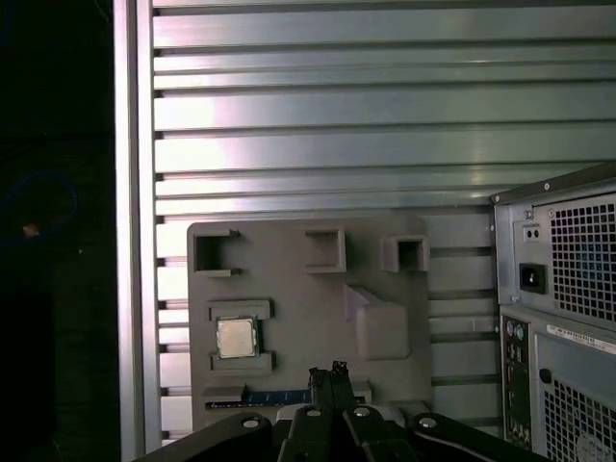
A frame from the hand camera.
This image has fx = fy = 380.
Of the spot at pixel (80, 443) and the cpu at (236, 337), the one nearer the lens is the cpu at (236, 337).
The spot at pixel (168, 308) has a depth from the camera of 36 cm.
In this image, the depth of the spot at pixel (337, 113) is roughly 36 cm.
The spot at pixel (324, 107) sits deeper in the scene than the spot at pixel (558, 237), by 8 cm.
distance from the spot at pixel (599, 283) to the cpu at (236, 337) is roughly 27 cm
The camera sees the spot at pixel (98, 205) at a depth of 122 cm.
Seen from the camera, the spot at pixel (599, 283) lies at a depth of 25 cm.
